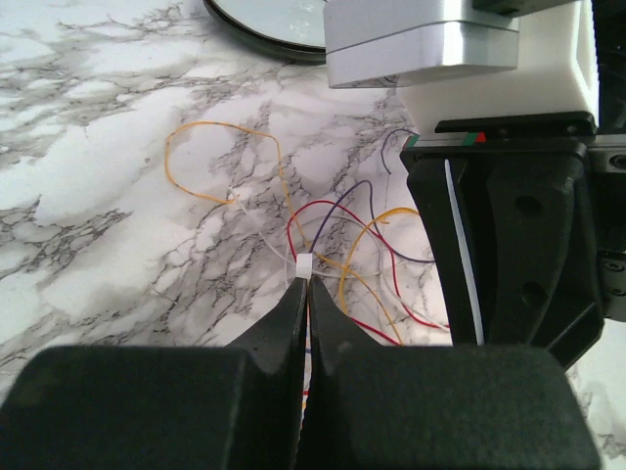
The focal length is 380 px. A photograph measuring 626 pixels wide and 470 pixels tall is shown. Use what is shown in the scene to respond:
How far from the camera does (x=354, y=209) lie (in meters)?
0.33

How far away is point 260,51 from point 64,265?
34.4 cm

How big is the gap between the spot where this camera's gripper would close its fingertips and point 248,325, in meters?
0.10

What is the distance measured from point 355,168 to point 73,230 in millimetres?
236

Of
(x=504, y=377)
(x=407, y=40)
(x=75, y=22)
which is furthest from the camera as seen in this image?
(x=75, y=22)

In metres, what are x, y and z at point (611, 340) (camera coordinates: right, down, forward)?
(0.247, 0.086, 0.313)

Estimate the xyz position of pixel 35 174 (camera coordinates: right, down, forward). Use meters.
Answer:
(-0.192, -0.043, 0.262)

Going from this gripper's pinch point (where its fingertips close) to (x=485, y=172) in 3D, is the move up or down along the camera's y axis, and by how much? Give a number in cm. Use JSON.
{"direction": "up", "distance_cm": 3.9}

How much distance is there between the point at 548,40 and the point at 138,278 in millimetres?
230

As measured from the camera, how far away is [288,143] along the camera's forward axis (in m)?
0.36

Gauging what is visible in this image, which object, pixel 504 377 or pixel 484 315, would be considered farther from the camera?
pixel 484 315

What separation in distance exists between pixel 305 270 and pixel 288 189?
7.44 inches

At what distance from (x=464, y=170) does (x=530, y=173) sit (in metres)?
0.02

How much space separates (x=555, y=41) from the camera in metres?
0.10

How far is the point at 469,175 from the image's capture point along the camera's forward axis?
0.415ft

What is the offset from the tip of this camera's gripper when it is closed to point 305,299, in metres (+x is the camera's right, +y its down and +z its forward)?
(0.004, 0.002, -0.028)

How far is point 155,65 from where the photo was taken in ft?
1.25

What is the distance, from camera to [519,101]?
0.11 m

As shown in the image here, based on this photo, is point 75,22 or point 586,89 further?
point 75,22

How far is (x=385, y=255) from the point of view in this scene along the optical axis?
0.30 m

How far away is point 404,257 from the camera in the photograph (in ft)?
1.00

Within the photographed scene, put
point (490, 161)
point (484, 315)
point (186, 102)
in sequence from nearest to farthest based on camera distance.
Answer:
point (490, 161) → point (484, 315) → point (186, 102)

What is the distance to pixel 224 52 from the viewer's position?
0.43m

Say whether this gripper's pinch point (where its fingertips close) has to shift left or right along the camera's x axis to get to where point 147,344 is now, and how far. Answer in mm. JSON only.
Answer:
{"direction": "left", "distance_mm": 86}

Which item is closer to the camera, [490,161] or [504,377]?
[504,377]

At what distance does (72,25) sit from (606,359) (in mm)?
575

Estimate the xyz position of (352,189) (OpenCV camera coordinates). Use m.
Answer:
(0.036, -0.042, 0.345)
